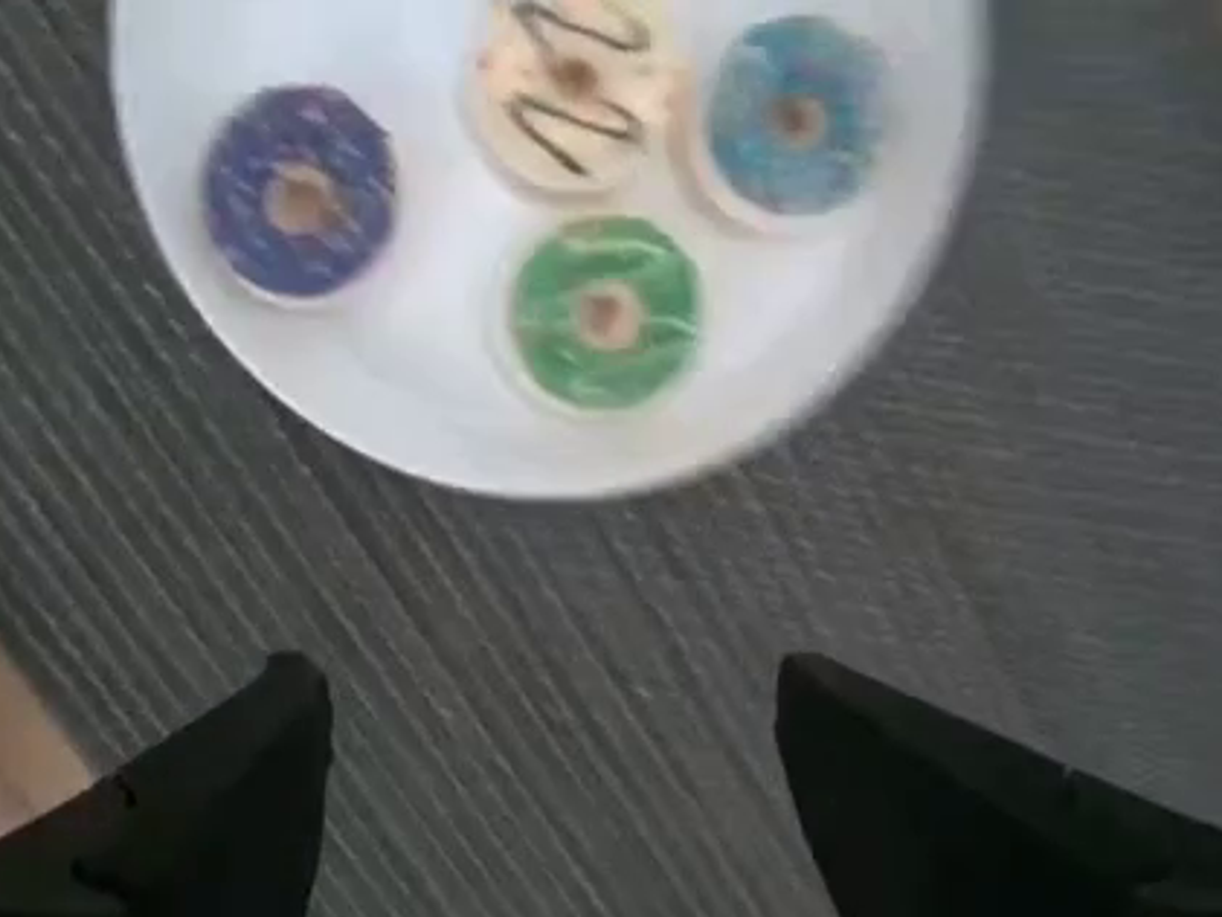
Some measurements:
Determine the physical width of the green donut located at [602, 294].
approximately 44 mm
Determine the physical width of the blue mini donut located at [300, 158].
approximately 43 mm
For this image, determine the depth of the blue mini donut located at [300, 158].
approximately 212 mm
